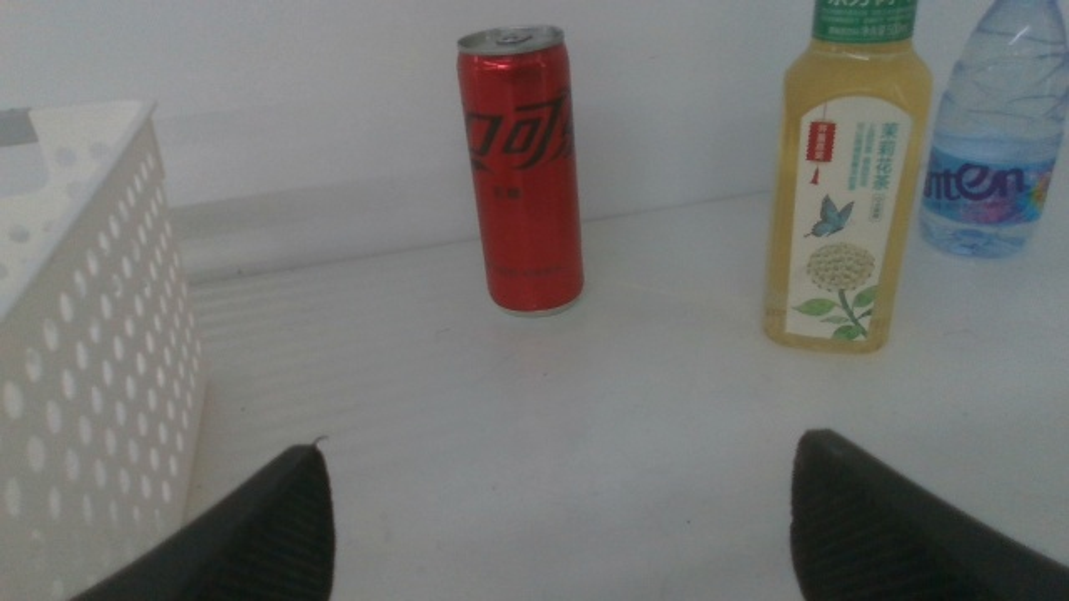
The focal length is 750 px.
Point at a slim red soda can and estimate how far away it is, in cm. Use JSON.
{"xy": [521, 167], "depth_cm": 37.1}
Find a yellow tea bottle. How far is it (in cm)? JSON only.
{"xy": [847, 187], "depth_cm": 32.9}
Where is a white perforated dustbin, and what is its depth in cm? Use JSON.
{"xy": [75, 336], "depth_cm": 22.3}
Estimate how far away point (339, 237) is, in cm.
50.7
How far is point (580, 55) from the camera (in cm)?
48.5
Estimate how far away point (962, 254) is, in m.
0.453
